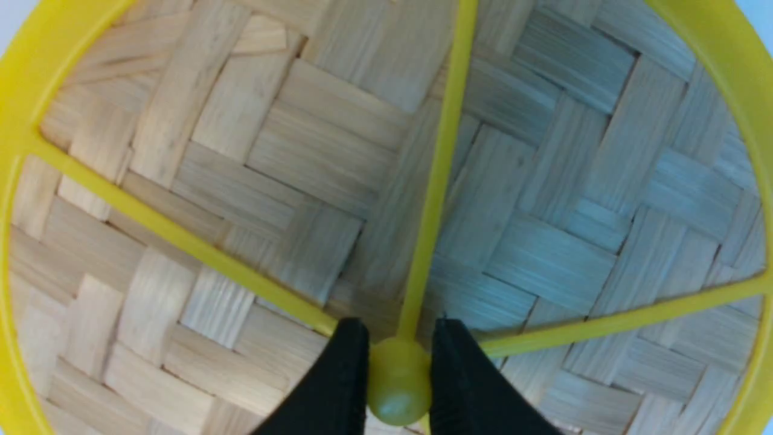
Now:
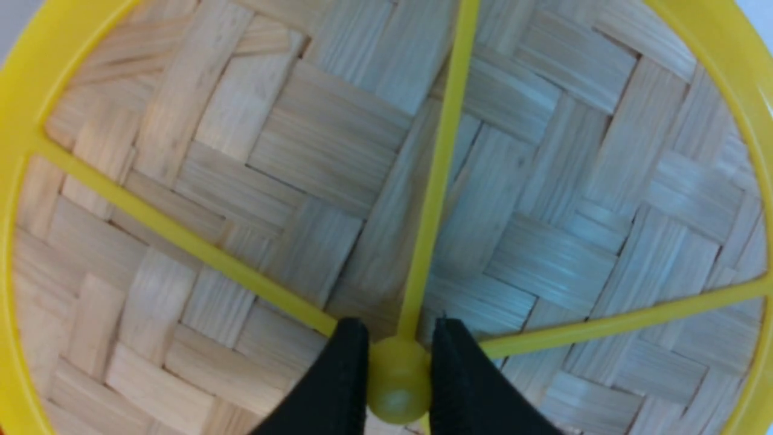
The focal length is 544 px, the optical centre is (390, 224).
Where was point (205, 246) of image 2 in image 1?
moved
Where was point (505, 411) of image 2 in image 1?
on the gripper
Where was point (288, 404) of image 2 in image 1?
on the gripper
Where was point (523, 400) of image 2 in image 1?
on the gripper
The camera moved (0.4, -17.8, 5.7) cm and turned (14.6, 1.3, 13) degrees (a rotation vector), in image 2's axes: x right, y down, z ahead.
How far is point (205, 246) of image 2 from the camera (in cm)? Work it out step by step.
In image 1: it moved, so can't triangulate
Depth ≈ 13.2 cm
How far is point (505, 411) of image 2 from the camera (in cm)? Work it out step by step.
In image 1: it moves with the camera, so can't triangulate
Depth ≈ 8.0 cm
